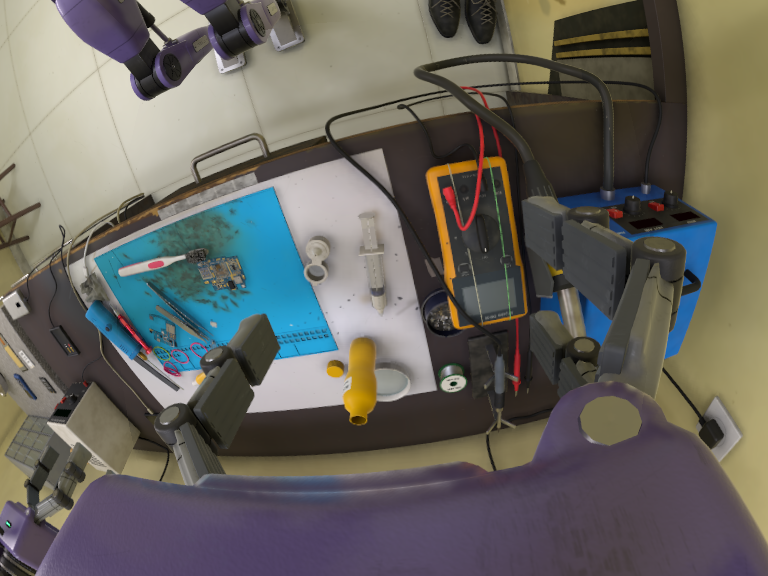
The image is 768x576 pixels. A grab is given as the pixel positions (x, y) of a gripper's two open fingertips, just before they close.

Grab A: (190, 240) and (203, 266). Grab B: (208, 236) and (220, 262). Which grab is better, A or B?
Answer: A

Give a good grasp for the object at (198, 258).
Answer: [[193, 240], [204, 265]]

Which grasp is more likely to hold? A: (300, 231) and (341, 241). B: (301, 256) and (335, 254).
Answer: B

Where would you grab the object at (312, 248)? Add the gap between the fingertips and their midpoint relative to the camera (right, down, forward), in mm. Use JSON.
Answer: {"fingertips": [[298, 257], [337, 264]], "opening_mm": 51, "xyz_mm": [-82, -34, 420]}

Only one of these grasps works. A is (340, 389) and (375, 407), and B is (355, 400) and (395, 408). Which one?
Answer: A

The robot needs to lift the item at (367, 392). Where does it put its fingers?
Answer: [[335, 396], [385, 396]]

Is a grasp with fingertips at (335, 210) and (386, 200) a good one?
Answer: No

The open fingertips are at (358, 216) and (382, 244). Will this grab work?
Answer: No

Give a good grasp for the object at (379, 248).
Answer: [[354, 232], [384, 229]]

